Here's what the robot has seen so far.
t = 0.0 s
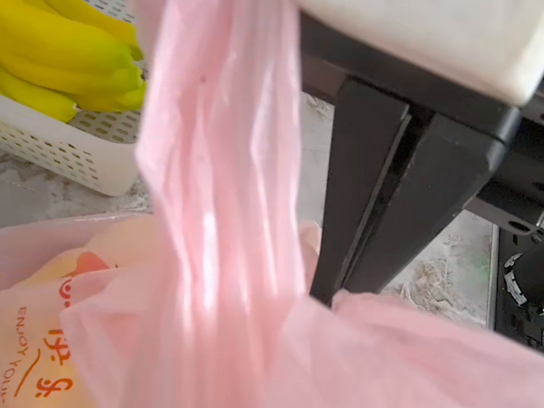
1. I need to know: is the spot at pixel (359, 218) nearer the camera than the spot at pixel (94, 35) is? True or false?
True
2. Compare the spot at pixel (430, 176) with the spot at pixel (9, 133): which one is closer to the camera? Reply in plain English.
The spot at pixel (430, 176) sits closer.
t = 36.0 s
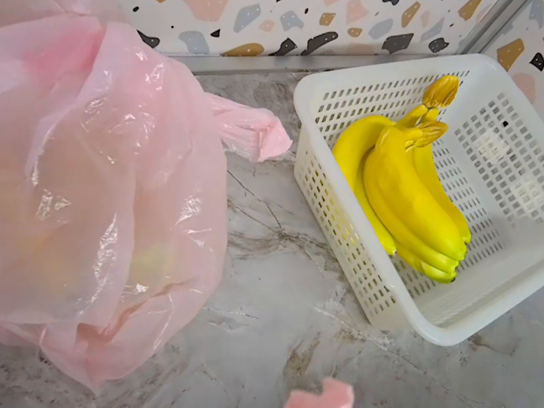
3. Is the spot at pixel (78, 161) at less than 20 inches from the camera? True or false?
True
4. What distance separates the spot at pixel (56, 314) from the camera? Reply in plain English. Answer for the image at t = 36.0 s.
Estimated at 9.8 inches.
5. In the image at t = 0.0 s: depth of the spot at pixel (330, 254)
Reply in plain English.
That's 5.0 inches.
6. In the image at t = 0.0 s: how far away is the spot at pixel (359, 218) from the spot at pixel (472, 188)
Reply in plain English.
Somewhere around 1.2 inches.
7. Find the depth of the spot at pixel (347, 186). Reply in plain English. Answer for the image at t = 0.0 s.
The spot at pixel (347, 186) sits about 4.9 inches away.
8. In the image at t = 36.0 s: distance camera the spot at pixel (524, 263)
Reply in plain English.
About 19.4 inches from the camera.
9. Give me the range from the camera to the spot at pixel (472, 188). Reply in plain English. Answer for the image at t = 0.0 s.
It's roughly 4.5 inches from the lens.
